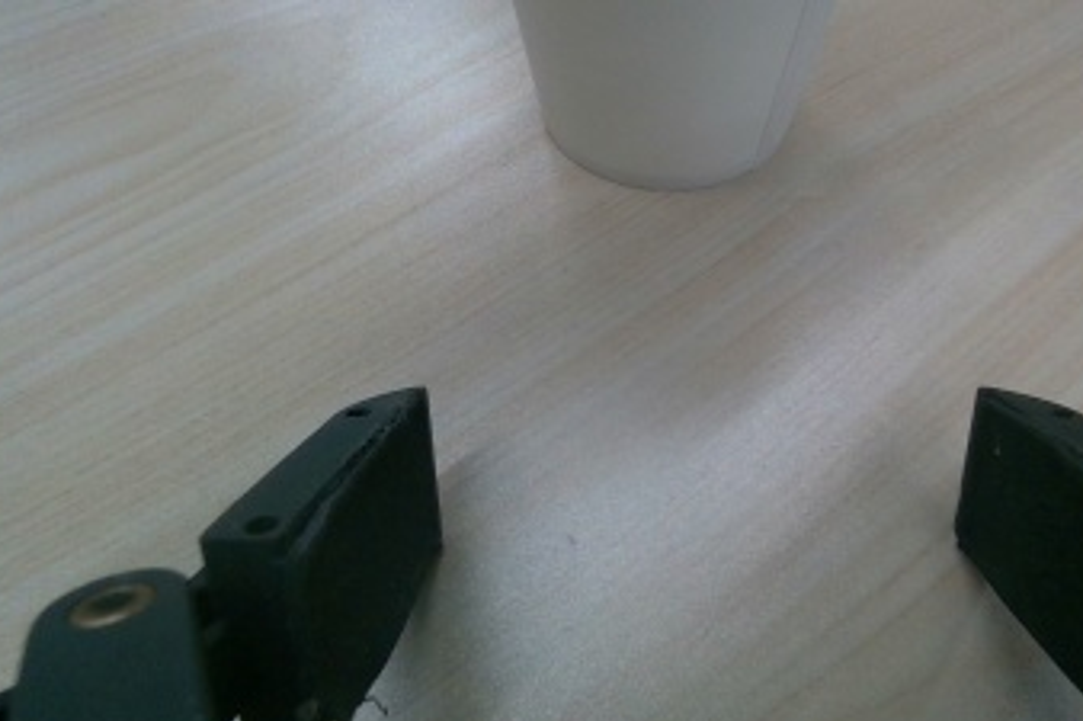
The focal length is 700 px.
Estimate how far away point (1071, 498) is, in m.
0.07
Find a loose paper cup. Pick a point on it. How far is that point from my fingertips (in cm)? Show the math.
Where the fingertips would meet: at (690, 431), depth ≈ 11.4 cm
Loose paper cup: at (668, 81), depth ≈ 11.7 cm
Forward = object depth - fingertip depth = 11.7 - 11.4 = 0.3 cm
Right of the fingertips ≈ -0.3 cm
Down from the fingertips ≈ -5.9 cm
Straight-line distance = √(forward² + right² + down²) = √(0.3² + (-0.3)² + (-5.9)²) = 5.9 cm
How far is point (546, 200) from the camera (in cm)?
14.1
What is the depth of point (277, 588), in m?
0.06
